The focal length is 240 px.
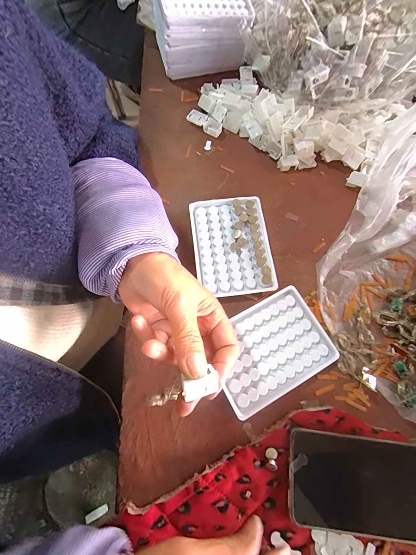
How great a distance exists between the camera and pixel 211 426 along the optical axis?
0.844 feet

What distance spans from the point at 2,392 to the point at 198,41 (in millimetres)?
502

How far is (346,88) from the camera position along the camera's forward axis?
0.339 m

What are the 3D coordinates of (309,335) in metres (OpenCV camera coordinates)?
(0.116, 0.066, 0.279)

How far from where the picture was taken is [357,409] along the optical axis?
0.866ft

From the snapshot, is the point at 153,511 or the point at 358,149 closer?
the point at 153,511

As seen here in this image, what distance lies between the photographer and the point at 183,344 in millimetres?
186

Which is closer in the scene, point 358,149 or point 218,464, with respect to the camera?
point 218,464

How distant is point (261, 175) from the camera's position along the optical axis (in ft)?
1.169

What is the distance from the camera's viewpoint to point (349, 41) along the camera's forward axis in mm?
334

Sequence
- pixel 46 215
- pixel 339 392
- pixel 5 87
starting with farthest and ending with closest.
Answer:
pixel 339 392, pixel 46 215, pixel 5 87

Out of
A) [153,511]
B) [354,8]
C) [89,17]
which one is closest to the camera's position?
[153,511]

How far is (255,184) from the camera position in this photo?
35.0cm

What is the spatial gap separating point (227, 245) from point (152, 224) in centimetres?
10.6

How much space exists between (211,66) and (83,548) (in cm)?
58.9

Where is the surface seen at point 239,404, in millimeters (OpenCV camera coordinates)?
(32, 131, 252)

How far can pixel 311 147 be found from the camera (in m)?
0.341

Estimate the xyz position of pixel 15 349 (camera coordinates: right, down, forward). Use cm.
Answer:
(-16.9, 6.3, 21.5)

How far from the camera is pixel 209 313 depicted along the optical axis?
22.4 centimetres

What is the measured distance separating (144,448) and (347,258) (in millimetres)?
320

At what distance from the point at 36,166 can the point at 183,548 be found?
0.973 feet

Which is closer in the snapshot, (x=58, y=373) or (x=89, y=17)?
(x=58, y=373)

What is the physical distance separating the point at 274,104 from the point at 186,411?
39.3cm
